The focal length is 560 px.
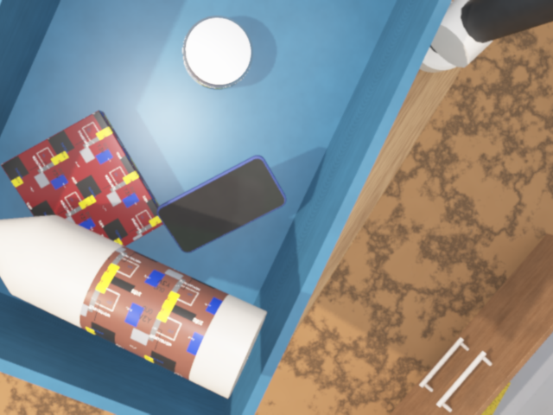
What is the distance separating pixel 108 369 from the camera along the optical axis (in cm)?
63.1

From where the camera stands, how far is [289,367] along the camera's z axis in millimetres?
1420

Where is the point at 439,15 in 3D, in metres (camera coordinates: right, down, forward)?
(0.166, -0.196, 0.578)

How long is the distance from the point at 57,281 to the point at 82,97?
0.27 metres

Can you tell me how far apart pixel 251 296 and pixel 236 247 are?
70 mm

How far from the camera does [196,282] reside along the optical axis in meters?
0.54

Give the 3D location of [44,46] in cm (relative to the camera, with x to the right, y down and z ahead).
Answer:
(-28.0, -19.5, 67.4)

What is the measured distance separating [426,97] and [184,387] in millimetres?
489

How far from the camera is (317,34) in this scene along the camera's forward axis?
72.6cm

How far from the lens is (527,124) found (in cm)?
145.0

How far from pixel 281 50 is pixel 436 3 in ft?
0.70

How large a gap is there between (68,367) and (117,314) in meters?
0.14

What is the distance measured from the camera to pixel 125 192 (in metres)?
0.67

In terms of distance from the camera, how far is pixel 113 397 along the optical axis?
57.6 centimetres

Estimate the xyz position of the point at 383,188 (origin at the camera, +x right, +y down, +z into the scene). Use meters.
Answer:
(0.145, -0.025, 0.768)

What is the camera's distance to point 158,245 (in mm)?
724

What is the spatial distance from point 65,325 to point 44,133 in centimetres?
23.8

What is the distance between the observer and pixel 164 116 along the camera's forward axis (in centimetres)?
70.7
